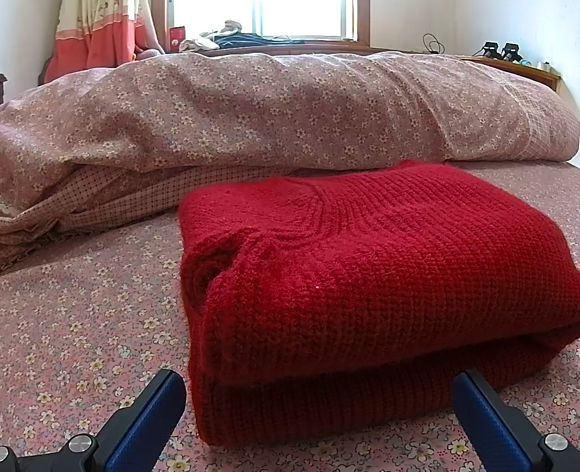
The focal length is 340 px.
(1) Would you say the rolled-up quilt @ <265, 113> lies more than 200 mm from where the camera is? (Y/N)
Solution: Y
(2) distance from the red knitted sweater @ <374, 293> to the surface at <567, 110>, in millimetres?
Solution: about 825 mm
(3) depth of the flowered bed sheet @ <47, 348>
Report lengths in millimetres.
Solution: about 191 mm
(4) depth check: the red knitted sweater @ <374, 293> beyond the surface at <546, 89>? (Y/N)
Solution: N
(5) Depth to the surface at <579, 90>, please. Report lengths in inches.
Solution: about 45.6 in
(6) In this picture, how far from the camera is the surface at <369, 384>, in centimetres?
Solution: about 12.5 cm
